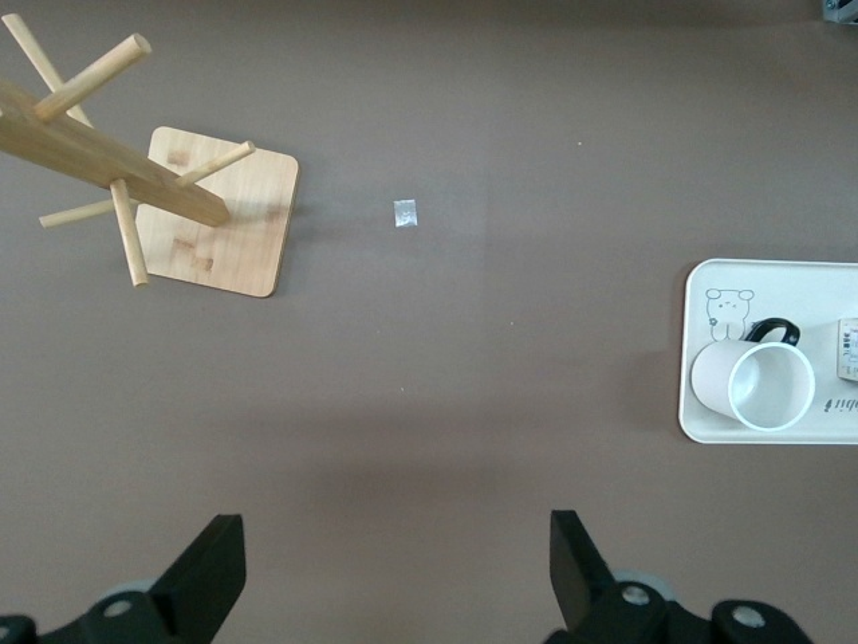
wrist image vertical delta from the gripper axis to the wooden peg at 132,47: Up by 18.8 centimeters.
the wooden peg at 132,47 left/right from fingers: Left by 13.4 centimeters.
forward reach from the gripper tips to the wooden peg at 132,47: 9.8 centimeters.
